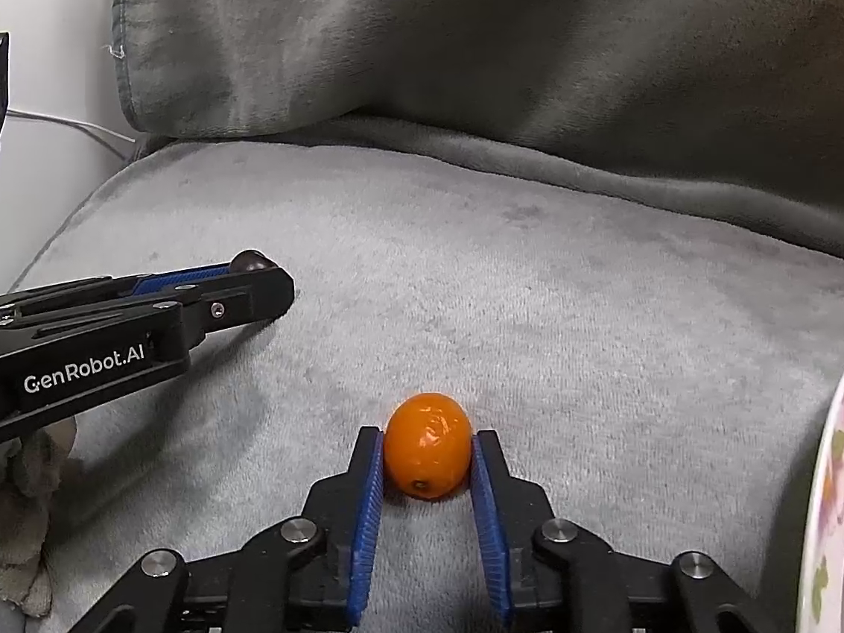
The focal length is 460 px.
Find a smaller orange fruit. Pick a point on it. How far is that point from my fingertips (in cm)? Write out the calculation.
Where the fingertips would meet: pixel (425, 453), depth ≈ 12.9 cm
Smaller orange fruit: pixel (428, 433), depth ≈ 11.2 cm
Forward = object depth − fingertip depth = 11.2 − 12.9 = -1.7 cm
Right of the fingertips ≈ 0.1 cm
Down from the fingertips ≈ -1.0 cm
Straight-line distance = √(forward² + right² + down²) = √((-1.7)² + 0.1² + (-1.0)²) = 2.0 cm
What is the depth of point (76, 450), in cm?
14.8
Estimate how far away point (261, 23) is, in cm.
20.4
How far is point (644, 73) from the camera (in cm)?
14.6
